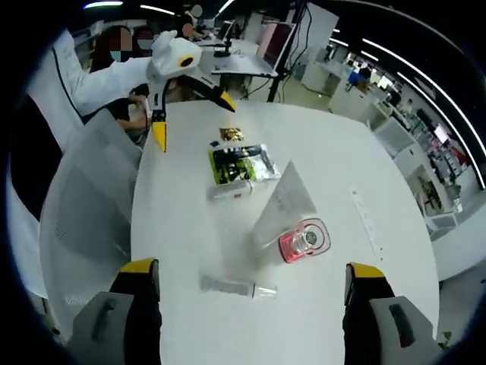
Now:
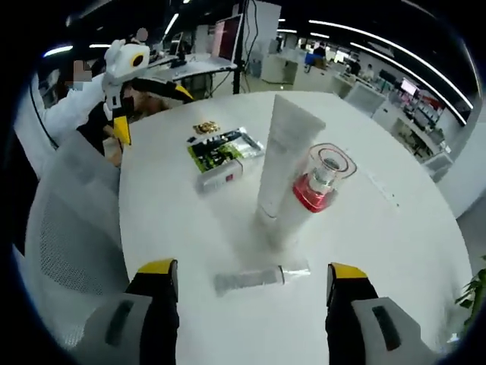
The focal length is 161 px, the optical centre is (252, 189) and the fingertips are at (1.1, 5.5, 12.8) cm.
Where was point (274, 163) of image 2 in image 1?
[273, 213]
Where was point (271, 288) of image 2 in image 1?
[242, 298]
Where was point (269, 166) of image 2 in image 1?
[269, 212]
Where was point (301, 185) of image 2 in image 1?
[284, 242]
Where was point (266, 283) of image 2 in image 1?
[239, 294]
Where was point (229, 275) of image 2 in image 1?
[213, 279]
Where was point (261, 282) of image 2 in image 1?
[236, 292]
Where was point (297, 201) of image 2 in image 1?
[278, 250]
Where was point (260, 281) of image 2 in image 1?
[235, 291]
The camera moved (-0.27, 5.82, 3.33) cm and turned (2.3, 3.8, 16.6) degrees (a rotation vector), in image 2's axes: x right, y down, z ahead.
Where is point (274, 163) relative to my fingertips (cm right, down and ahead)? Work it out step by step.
Same point in image 1: (273, 213)
Lens distortion: small
With the camera's turn undone = (273, 213) rotated by (-2.3, -3.8, -16.6) degrees = (269, 214)
Shift in y = 214 − 163 = 51 px
Pixels from centre = 214 − 189 = 25 px
Depth = (focal length × move down − pixels from centre × move ahead) / shift = (161 × 5.82 − 25 × 3.33) / 51 = (937.02 − 83.25) / 51 = 853.77 / 51 = 16.7 cm
Right of the camera = (x − centre x) × depth / focal length = (274 − 252) × 16.7 / 161 = 2.3 cm
Down from the camera = (y − centre y) × depth / focal length = (163 − 189) × 16.7 / 161 = -2.7 cm
From the fingertips = (right, down, depth) − fingertips = (2.3, -2.7, 16.7) − (1.1, 5.5, 12.8) = (1.2, -8.2, 3.9) cm
If I closed now, would that point be between the fingertips? no
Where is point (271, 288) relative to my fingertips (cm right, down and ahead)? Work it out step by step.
Same point in image 1: (242, 298)
Lens distortion: too large to triangulate
Estimated depth ≈ 19.4 cm
Right of the camera ≈ 2.6 cm
Down from the camera ≈ 13.8 cm
From the fingertips = (right, down, depth) − fingertips = (2.6, 13.8, 19.4) − (1.1, 5.5, 12.8) = (1.5, 8.3, 6.6) cm
If I closed now, would that point be between the fingertips? no
